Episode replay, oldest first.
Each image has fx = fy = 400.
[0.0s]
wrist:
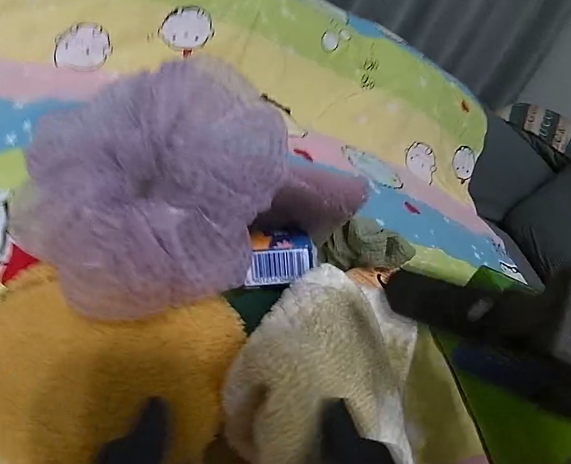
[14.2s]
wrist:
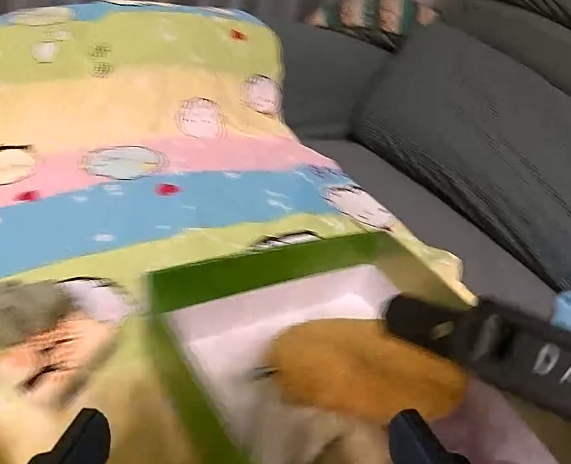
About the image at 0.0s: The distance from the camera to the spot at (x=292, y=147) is 19.2 in.
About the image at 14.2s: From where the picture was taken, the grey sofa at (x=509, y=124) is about 25.0 in away.
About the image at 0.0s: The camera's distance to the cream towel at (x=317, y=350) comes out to 5.0 in.
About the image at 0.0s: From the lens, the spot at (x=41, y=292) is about 5.7 in away.
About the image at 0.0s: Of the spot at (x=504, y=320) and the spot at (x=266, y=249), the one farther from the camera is the spot at (x=266, y=249).
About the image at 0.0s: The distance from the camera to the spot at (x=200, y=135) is 6.2 in.
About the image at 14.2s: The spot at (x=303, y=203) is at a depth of 18.8 in.
